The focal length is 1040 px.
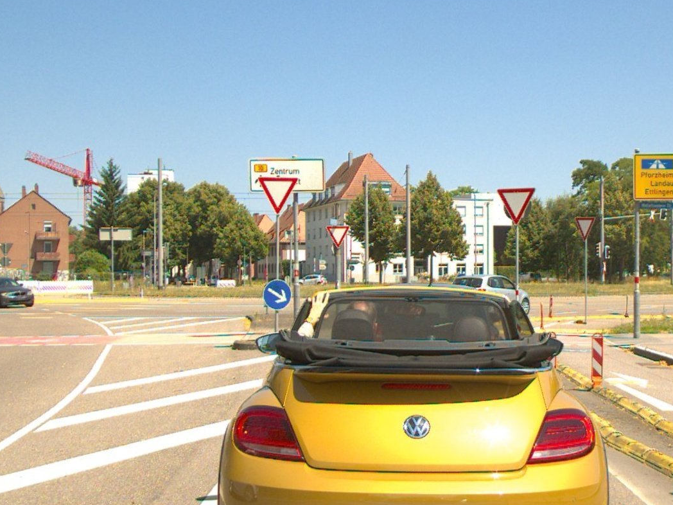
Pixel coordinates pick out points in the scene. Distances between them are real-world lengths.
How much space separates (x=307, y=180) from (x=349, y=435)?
21530mm

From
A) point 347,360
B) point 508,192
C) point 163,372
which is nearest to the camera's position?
point 347,360

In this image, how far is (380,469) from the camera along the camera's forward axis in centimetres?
424

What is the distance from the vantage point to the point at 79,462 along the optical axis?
881 centimetres

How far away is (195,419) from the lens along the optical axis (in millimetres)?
11222

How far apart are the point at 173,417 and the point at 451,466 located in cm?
757

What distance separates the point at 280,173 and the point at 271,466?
2141 cm

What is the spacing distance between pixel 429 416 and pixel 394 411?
165 mm

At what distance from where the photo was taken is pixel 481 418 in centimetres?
434

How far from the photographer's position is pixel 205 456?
885 centimetres

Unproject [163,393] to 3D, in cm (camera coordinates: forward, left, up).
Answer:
(1389, 227, -178)

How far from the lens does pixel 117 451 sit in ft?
30.5

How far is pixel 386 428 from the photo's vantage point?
14.3 ft

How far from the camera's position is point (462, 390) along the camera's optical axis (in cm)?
446

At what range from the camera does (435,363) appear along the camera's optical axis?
4.65 metres

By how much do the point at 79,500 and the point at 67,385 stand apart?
8.53m

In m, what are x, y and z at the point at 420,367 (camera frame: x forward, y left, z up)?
(4.63, -0.38, -0.49)

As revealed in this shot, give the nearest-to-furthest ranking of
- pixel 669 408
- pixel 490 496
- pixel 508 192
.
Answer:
pixel 490 496, pixel 669 408, pixel 508 192

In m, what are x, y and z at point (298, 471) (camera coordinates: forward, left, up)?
(4.30, 0.16, -0.86)

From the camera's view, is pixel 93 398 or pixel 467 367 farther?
pixel 93 398

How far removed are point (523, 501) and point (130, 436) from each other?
6756mm

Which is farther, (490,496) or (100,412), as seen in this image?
(100,412)

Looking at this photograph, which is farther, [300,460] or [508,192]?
[508,192]
